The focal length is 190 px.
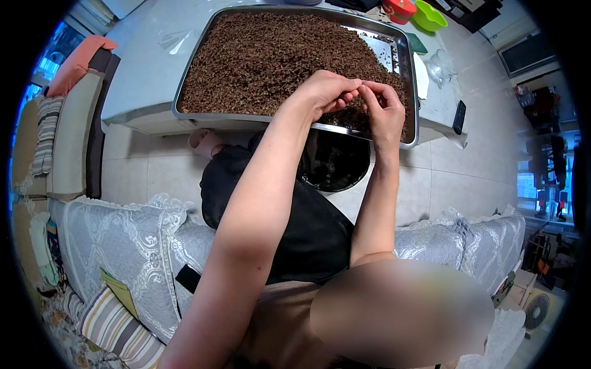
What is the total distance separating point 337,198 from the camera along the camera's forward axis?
88.1cm

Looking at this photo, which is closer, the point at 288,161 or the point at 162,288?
the point at 288,161

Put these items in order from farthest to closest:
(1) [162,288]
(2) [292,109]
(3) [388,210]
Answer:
(1) [162,288] → (3) [388,210] → (2) [292,109]

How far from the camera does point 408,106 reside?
0.40 m

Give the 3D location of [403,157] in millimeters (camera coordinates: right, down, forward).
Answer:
(565, -172, 893)

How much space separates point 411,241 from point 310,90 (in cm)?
56.3

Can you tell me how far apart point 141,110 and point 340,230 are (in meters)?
0.65

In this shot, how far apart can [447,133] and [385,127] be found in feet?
1.50

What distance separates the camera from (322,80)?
0.806 feet

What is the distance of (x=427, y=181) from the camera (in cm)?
90.5

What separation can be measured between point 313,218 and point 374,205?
0.12m

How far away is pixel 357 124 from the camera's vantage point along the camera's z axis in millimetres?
384

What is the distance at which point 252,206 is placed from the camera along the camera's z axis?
22.8 centimetres

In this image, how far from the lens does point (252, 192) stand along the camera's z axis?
231 millimetres

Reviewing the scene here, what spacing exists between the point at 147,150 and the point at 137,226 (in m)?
0.55

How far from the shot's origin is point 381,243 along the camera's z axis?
1.096ft

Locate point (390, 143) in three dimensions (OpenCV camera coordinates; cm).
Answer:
(15.1, -7.4, 27.8)

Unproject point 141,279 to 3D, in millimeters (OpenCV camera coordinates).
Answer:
(-512, 294, 406)

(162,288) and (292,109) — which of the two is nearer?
(292,109)

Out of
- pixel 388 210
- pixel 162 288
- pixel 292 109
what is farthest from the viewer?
pixel 162 288

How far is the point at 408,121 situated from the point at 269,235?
0.42 metres

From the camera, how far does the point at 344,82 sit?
26.0cm
